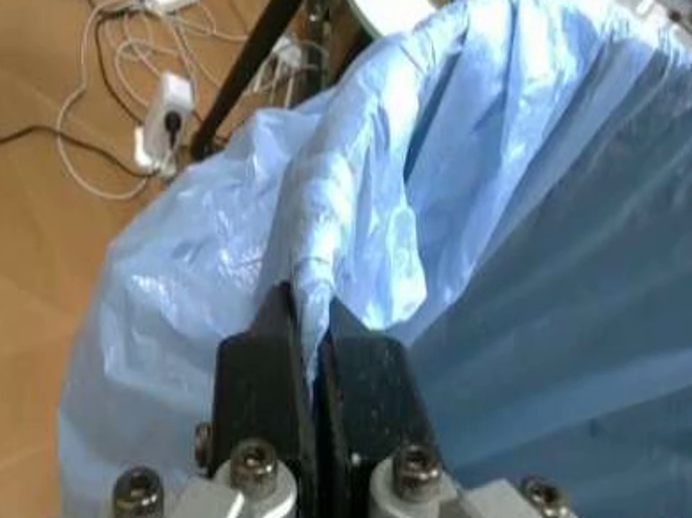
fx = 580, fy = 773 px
Say the depth of the point at (220, 75). Roughly 161.0cm.
What's the range from the camera to the point at (576, 177)? Roughly 20.3cm.
Guess how far the point at (253, 214) is from the lens. Roughly 15.8cm.
Answer this for the image: the point at (634, 274) closer to the camera than the point at (59, 274)? Yes.
Could you estimate how far the point at (188, 144) is from the camera? Roughly 128.6cm.
Checking: how far is the point at (634, 274) from the point at (613, 393)? Roughly 3.6cm.
Can you tell if the point at (613, 393) is more than 30cm away from the camera? No.
